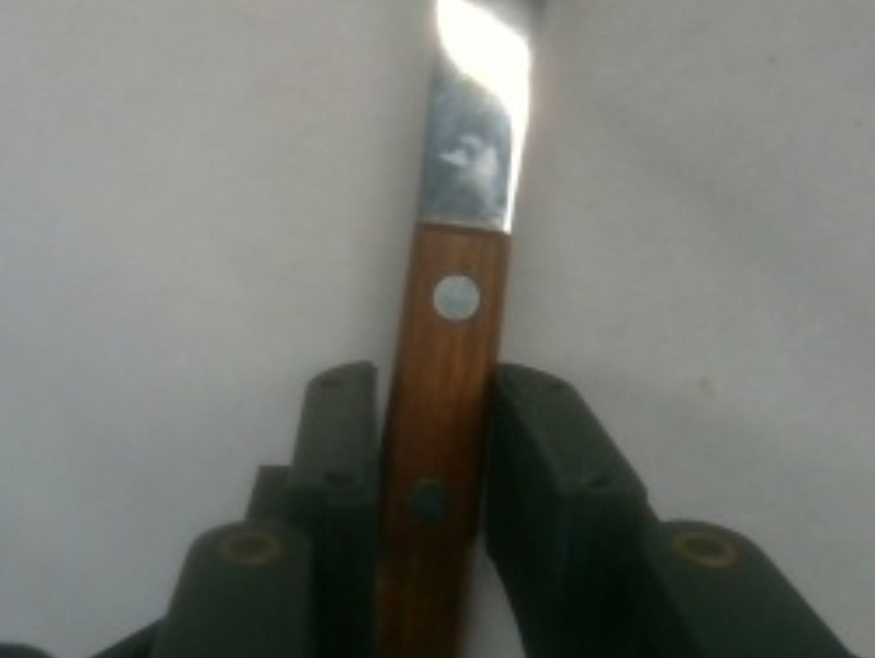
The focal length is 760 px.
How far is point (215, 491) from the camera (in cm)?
11.7
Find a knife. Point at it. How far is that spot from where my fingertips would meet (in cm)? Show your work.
Where the fingertips would meet: at (422, 429), depth ≈ 11.2 cm
Knife: at (418, 537), depth ≈ 9.3 cm
Forward = object depth − fingertip depth = 9.3 − 11.2 = -1.9 cm
Right of the fingertips ≈ -0.2 cm
Down from the fingertips ≈ 1.2 cm
Straight-line distance = √(forward² + right² + down²) = √((-1.9)² + (-0.2)² + 1.2²) = 2.3 cm
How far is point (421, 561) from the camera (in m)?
0.093
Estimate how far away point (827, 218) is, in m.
0.111
